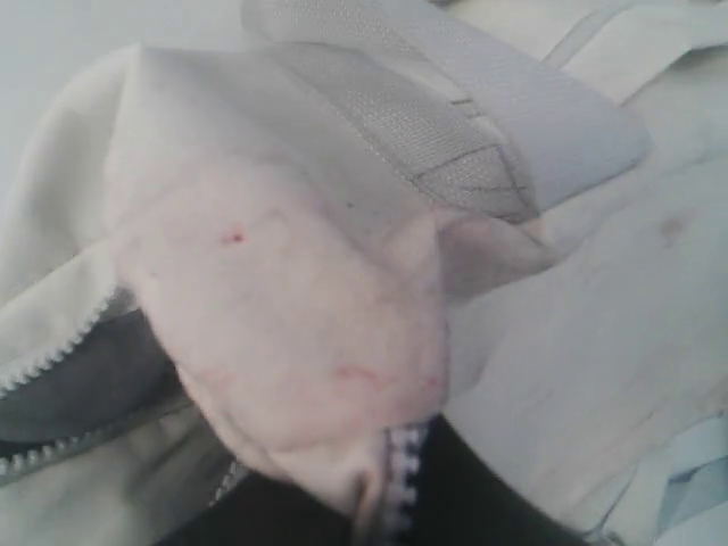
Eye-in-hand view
Q1. Quick sanity check: the point at (79, 67) more than 490mm out from the camera?
(A) No (B) Yes
A1. A

Q2. What's the camera's distance to the point at (324, 496)?
(A) 124mm (B) 69mm (C) 39mm
A2. B

Q3. The point at (478, 523) is how far from the camera?
(A) 23mm (B) 64mm (C) 46mm (D) 32mm
A3. B

Q4. Straight-line distance, the point at (324, 496) to the point at (52, 35)?
(A) 110mm (B) 64mm (C) 190mm
A4. C

Q5. Using depth, how far is the point at (287, 484) from the point at (478, 523)?
(A) 24mm (B) 12mm (C) 47mm (D) 92mm
A5. A

